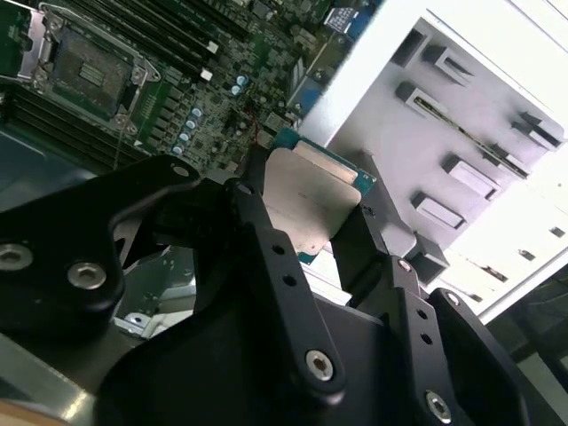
> For my depth test, please say which of the spot at pixel (367, 333) and the spot at pixel (560, 94) is the farther object.
Probably the spot at pixel (560, 94).
> What's the depth to the spot at pixel (311, 295)? I need it in mm.
77 millimetres from the camera.
> what is distance of the spot at pixel (219, 98) to the camera
I need it in mm.
310 millimetres or so.
> Estimate how far from the lens the spot at pixel (142, 64) is. I need it in mm.
297 millimetres from the camera.
> Checking: how far is the spot at pixel (105, 162) from my camera right now? I need it in mm.
343 millimetres or so.
> The spot at pixel (142, 64) and the spot at pixel (518, 157): distance? I need it in mm.
~359 millimetres
